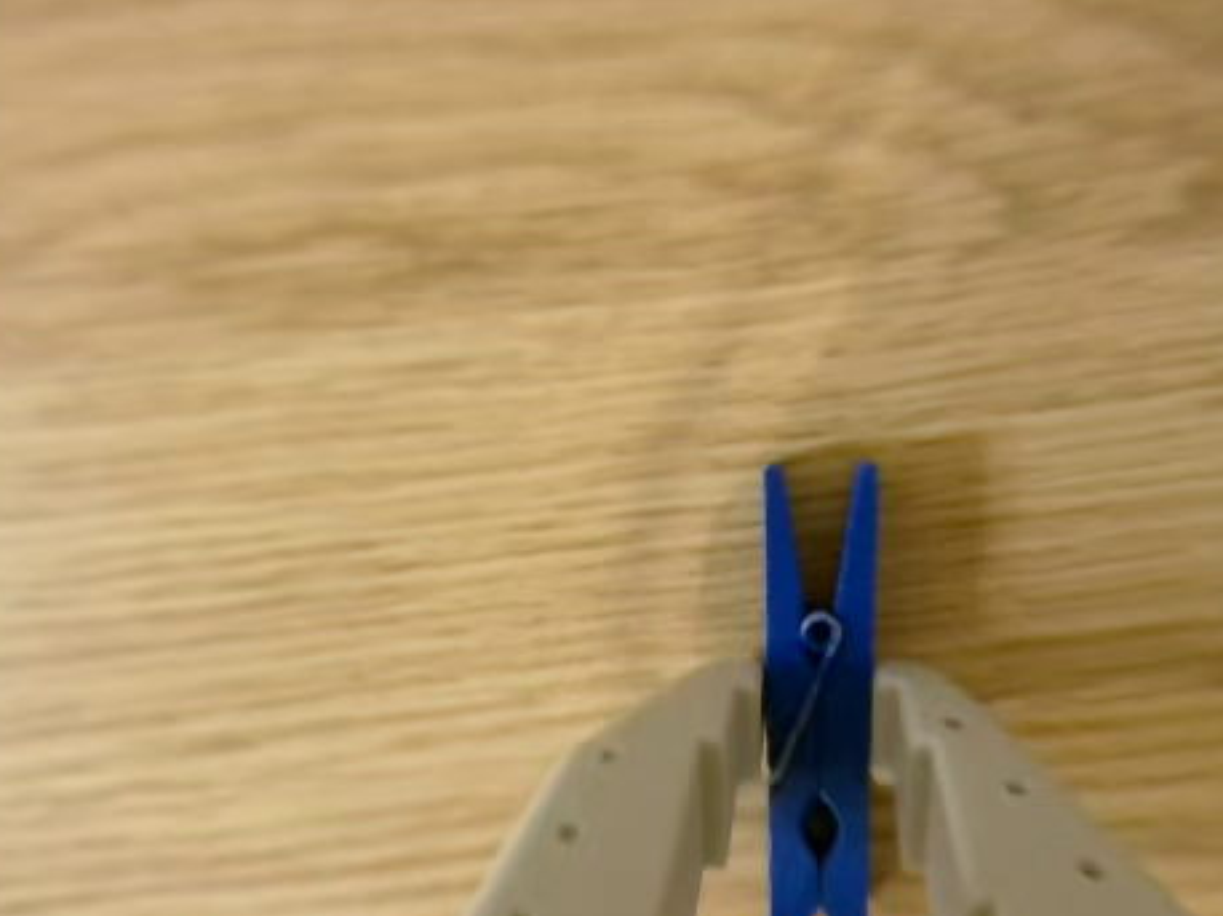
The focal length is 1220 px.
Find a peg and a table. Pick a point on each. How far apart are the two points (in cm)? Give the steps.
Peg: pixel (818, 698), depth ≈ 12.5 cm
Table: pixel (236, 380), depth ≈ 13.0 cm
Gap across the image ≈ 7.2 cm
Depth gap = 13.0 - 12.5 = 0.5 cm
Distance = √(gap across the image² + depth gap²) = √(7.2² + 0.5²) = 7.2 cm
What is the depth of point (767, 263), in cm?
12.6
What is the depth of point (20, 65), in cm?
12.6
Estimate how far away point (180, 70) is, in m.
0.12
